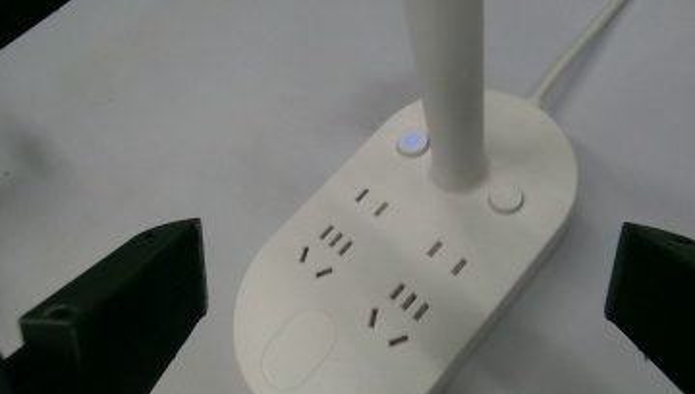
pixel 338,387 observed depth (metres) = 0.159
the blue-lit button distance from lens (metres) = 0.202
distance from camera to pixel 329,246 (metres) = 0.190
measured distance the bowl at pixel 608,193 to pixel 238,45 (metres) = not in view
